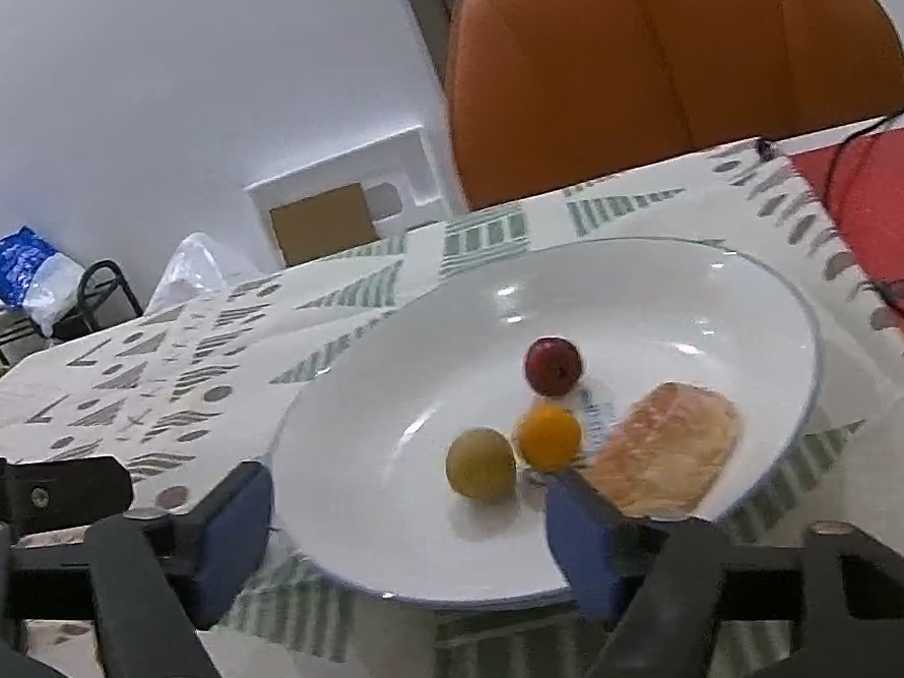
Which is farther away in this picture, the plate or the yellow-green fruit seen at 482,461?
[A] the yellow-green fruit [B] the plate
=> B
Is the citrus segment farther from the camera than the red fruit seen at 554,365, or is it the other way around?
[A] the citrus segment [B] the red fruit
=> B
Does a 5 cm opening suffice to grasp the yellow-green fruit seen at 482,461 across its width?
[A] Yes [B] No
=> A
